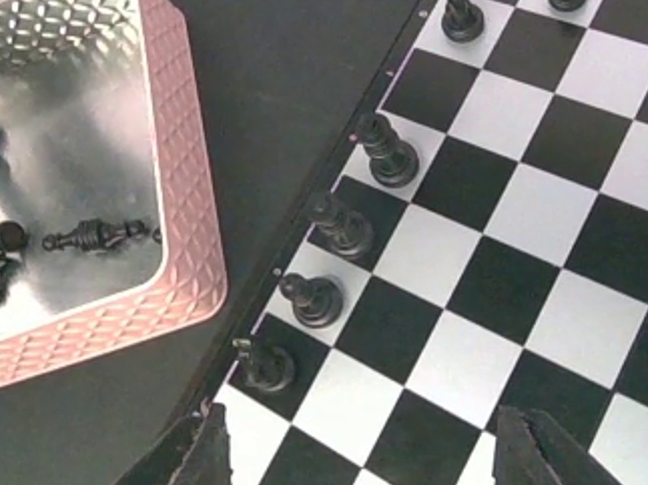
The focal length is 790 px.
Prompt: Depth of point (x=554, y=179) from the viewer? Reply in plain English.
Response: From where the picture was taken, point (x=554, y=179) is about 289 mm away.

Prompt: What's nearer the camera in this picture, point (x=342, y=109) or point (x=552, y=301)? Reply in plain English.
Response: The nearer to the camera, of point (x=342, y=109) and point (x=552, y=301), is point (x=552, y=301).

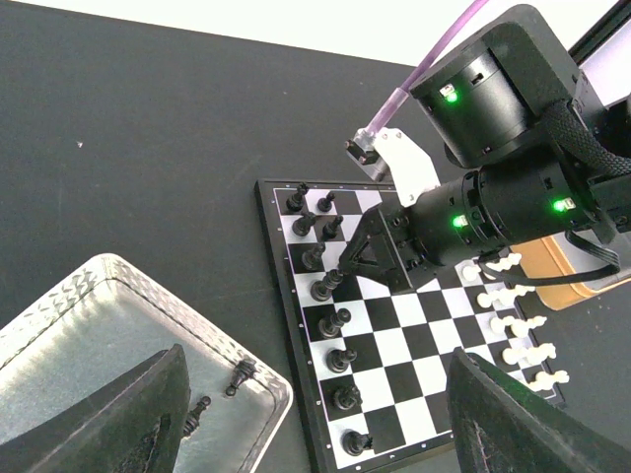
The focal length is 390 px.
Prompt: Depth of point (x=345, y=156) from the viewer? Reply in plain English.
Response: From where the picture was taken, point (x=345, y=156) is about 480 mm away.

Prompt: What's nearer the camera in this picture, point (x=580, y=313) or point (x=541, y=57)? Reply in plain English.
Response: The nearer to the camera, of point (x=580, y=313) and point (x=541, y=57), is point (x=541, y=57).

